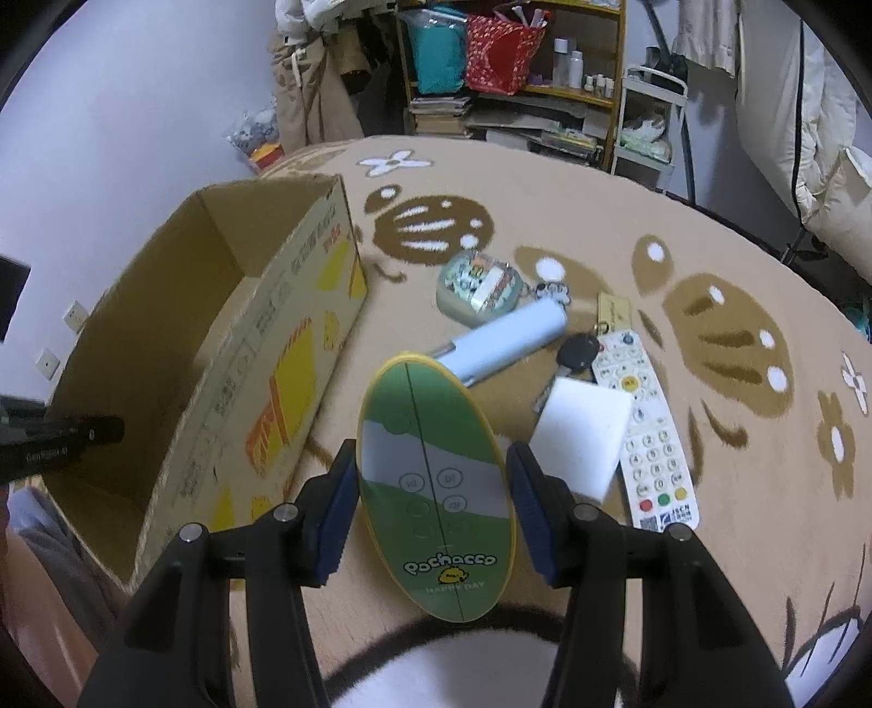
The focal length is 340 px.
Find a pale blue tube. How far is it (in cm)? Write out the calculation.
Position in the image: (507, 341)
Edges: (492, 321), (514, 362)
Span in the image = sqrt((514 - 492)**2 + (362 - 321)**2) = 47 px
Physical span ~ 3.0 cm
Depth = focal length * physical span / span in the image = 340 * 3.0 / 47 = 21.7 cm
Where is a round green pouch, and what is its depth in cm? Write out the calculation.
Position in the image: (480, 286)
Edges: (440, 273), (516, 308)
Span in the image = sqrt((516 - 440)**2 + (308 - 273)**2) = 84 px
Physical span ~ 5.8 cm
Depth = focal length * physical span / span in the image = 340 * 5.8 / 84 = 23.5 cm
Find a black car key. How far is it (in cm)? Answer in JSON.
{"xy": [576, 352], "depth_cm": 21.3}
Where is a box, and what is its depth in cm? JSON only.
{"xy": [262, 349], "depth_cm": 14.0}
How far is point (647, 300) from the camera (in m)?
0.238
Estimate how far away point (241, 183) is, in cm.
18.9
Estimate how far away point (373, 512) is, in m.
0.107
